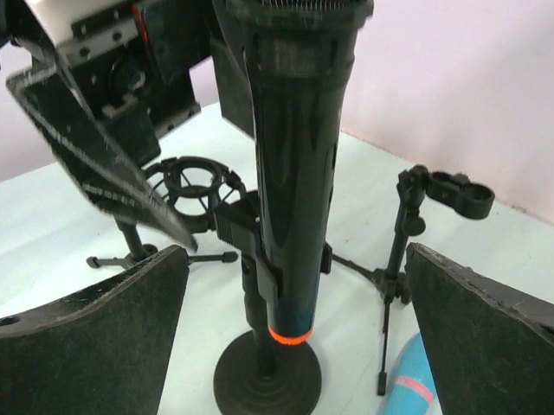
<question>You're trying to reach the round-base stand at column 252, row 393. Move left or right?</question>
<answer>left</answer>
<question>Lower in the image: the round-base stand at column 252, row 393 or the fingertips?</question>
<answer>the round-base stand at column 252, row 393</answer>
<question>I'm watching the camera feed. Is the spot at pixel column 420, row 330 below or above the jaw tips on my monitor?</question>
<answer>below</answer>
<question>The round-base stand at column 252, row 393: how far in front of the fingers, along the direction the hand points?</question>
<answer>0.3in</answer>
